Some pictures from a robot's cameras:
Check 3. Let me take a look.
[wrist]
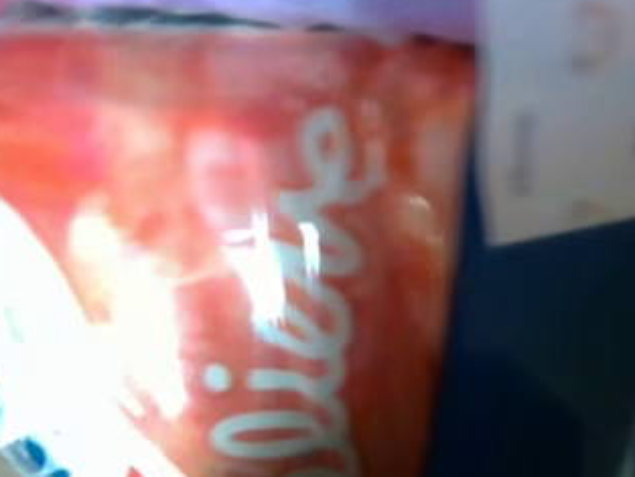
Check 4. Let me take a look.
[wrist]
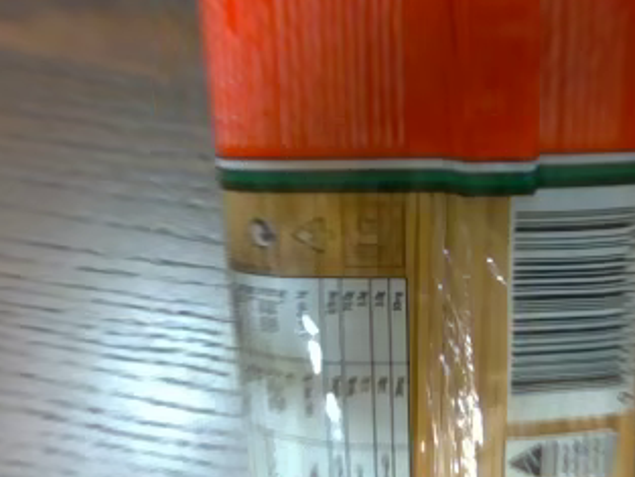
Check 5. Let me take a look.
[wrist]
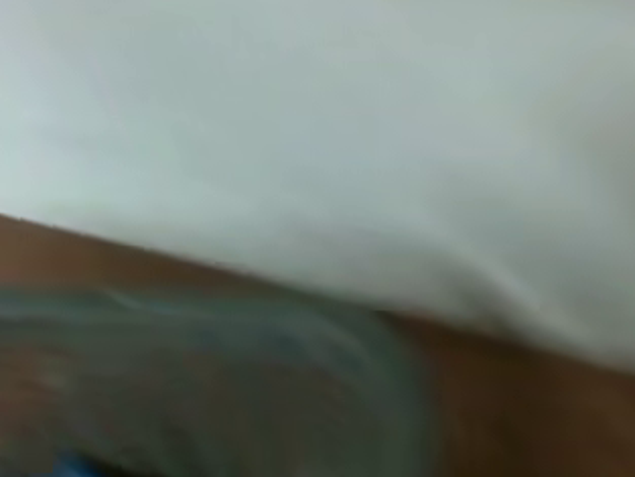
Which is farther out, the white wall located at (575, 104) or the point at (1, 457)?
The point at (1, 457) is farther.
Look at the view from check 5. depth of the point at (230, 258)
Somewhere near 26.3 inches.
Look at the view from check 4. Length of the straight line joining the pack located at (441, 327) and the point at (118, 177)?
They're about 3.3 inches apart.
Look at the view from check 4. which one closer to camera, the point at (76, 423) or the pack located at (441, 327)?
The pack located at (441, 327), by the look of it.
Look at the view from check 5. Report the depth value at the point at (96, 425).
The point at (96, 425) sits about 20.6 inches away.
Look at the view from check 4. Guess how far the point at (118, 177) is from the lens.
Looks like 6.3 inches.
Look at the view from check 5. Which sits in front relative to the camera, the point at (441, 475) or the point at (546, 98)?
Pretty sure it's the point at (546, 98).
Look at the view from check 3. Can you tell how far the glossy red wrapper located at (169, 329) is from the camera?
2.8 inches, roughly.
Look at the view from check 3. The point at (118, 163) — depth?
It's 2.7 inches away.
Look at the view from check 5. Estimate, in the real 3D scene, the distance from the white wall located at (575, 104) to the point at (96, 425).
roughly 16.5 inches
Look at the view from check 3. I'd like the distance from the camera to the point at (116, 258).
About 2.8 inches from the camera.
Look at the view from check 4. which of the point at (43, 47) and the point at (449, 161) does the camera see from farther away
Farther: the point at (43, 47)
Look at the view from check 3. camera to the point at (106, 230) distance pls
Roughly 2.8 inches from the viewpoint.
